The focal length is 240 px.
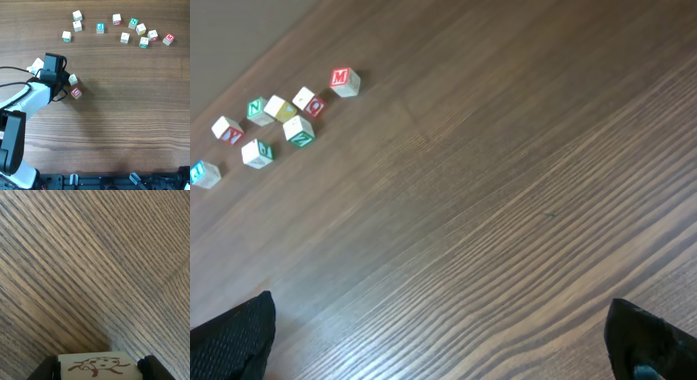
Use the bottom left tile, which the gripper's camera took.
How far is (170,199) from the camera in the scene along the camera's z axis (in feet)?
0.403

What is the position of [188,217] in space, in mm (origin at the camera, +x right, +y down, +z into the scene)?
(51, -37, 128)

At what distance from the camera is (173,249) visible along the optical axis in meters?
0.127

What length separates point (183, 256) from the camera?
12.9 cm

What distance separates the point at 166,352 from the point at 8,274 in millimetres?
91

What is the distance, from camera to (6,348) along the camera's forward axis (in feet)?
0.328

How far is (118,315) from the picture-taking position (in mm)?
118

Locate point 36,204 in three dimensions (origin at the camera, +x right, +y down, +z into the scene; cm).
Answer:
(-2.4, -3.3, 9.9)

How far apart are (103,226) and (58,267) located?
1.10 inches

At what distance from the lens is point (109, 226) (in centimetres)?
11.2

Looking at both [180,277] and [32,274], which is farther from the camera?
[180,277]

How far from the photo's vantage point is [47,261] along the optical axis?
10.3 cm

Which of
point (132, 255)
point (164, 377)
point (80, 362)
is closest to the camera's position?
point (164, 377)

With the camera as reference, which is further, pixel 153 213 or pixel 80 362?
pixel 153 213

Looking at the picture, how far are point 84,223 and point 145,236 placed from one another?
1.26 inches

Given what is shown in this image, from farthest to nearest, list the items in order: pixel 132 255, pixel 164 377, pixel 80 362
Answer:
pixel 132 255, pixel 80 362, pixel 164 377

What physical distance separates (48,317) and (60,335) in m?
0.010

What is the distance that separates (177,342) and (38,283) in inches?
3.27

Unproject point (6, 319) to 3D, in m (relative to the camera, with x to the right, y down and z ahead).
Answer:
(-0.036, 0.014, 0.099)

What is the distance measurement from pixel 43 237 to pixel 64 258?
0.49 inches

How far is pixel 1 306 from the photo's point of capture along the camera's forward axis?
0.098 m

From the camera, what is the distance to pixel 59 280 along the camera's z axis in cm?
10.5

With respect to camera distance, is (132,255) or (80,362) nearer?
(80,362)
